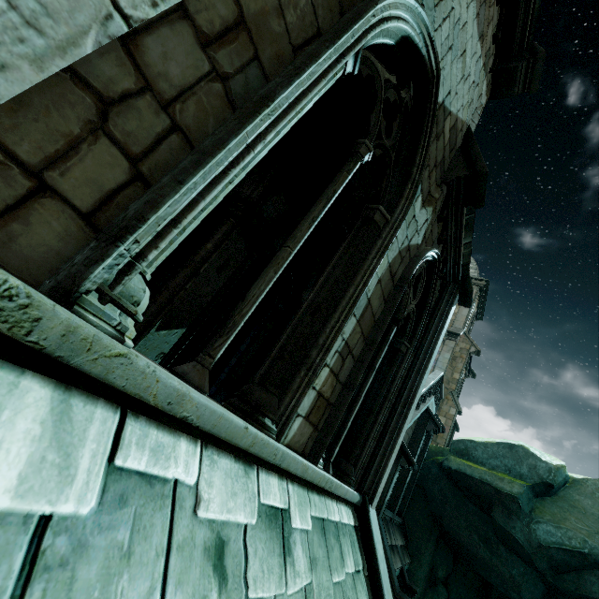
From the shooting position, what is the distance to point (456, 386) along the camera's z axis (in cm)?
2078

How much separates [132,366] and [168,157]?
100 centimetres

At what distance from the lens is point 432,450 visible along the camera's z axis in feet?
54.3

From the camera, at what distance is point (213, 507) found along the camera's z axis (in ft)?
5.85

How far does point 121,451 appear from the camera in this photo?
4.36ft

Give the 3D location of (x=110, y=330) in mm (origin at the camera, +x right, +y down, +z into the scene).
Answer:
(-823, 137, 1308)

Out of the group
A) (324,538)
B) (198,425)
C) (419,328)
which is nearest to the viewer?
(198,425)

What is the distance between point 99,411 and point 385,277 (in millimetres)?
3601

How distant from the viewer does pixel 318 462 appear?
3.46 meters

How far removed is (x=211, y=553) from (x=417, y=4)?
14.8 feet

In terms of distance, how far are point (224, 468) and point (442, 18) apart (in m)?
5.25

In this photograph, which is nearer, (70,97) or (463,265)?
(70,97)

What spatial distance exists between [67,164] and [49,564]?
1.41 meters

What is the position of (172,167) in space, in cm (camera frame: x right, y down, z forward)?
(-63, -66, 149)

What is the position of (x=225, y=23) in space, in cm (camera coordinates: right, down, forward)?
(-38, -141, 153)

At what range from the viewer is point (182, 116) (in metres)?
1.46

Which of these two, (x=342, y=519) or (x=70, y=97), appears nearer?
(x=70, y=97)

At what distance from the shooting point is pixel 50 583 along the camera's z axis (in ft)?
3.13

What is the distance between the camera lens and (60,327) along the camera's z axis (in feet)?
3.54

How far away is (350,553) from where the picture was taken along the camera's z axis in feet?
13.6

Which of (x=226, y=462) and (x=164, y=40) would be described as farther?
(x=226, y=462)

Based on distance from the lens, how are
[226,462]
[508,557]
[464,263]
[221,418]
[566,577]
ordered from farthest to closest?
[508,557] > [566,577] > [464,263] > [226,462] > [221,418]

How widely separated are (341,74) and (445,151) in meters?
3.25
